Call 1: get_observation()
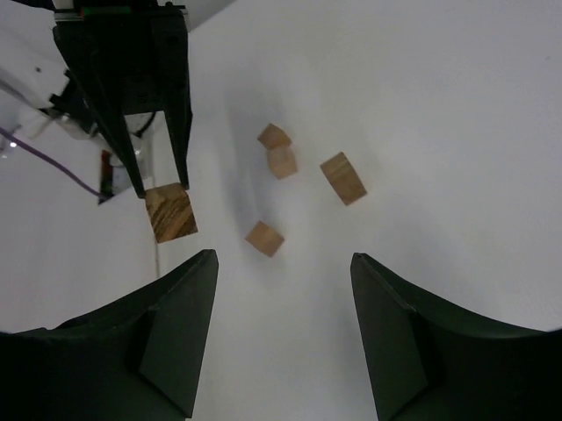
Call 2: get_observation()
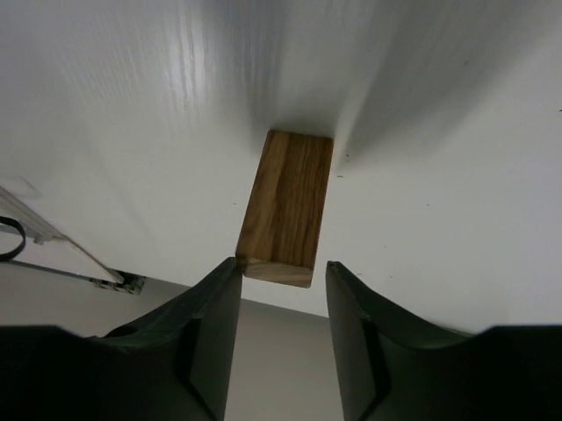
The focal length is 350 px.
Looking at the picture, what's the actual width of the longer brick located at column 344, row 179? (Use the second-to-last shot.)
The longer brick located at column 344, row 179 is roughly 2.9 centimetres across.
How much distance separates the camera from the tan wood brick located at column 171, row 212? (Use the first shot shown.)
The camera is separated from the tan wood brick located at column 171, row 212 by 23.9 centimetres.
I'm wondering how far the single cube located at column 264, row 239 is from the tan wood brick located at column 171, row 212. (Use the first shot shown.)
The estimated distance from the single cube located at column 264, row 239 to the tan wood brick located at column 171, row 212 is 18.3 centimetres.
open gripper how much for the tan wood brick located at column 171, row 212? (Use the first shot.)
The breadth of the tan wood brick located at column 171, row 212 is about 2.9 centimetres.
